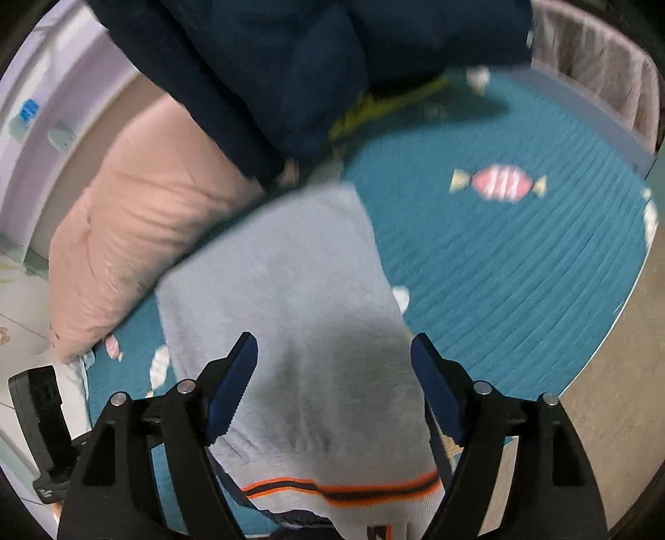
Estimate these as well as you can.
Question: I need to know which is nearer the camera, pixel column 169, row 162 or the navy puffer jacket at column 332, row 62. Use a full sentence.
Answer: Of the two, pixel column 169, row 162 and the navy puffer jacket at column 332, row 62, the one nearest the camera is the navy puffer jacket at column 332, row 62.

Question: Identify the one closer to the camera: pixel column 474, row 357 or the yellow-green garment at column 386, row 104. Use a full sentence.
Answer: Of pixel column 474, row 357 and the yellow-green garment at column 386, row 104, the one in front from the camera's view is pixel column 474, row 357.

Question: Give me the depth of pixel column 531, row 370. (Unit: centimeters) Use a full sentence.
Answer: Measured from the camera, pixel column 531, row 370 is 20.1 centimetres away.

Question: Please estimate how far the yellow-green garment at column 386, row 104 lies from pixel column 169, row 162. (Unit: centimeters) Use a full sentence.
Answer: The 3D distance between the yellow-green garment at column 386, row 104 and pixel column 169, row 162 comes to 42.3 centimetres.

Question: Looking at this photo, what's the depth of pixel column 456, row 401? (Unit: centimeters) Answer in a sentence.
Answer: The camera's distance to pixel column 456, row 401 comes out to 6.5 centimetres.

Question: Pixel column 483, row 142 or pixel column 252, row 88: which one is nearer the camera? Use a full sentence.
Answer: Between pixel column 252, row 88 and pixel column 483, row 142, the nearer to the camera turns out to be pixel column 252, row 88.

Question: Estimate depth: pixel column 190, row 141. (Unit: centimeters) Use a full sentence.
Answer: The camera is separated from pixel column 190, row 141 by 32.3 centimetres.

